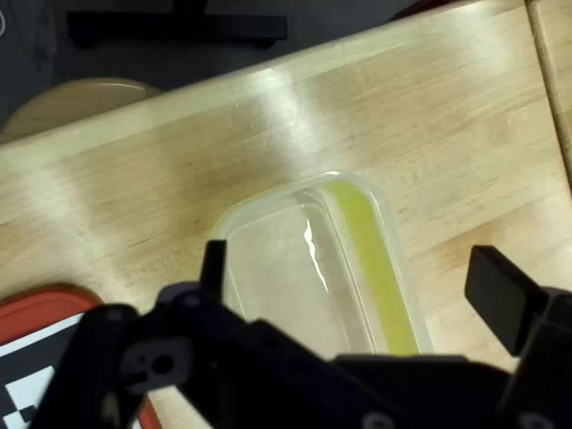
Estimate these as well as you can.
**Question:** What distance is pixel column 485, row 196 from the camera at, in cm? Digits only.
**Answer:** 37.1

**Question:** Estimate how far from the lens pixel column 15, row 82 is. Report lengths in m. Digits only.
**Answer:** 1.092

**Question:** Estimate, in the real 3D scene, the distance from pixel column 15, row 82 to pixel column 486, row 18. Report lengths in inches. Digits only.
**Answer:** 44.8

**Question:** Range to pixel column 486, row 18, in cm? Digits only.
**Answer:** 35.9

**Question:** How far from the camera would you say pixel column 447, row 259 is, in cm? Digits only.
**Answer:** 36.4

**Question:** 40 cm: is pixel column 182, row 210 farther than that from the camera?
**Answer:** No.

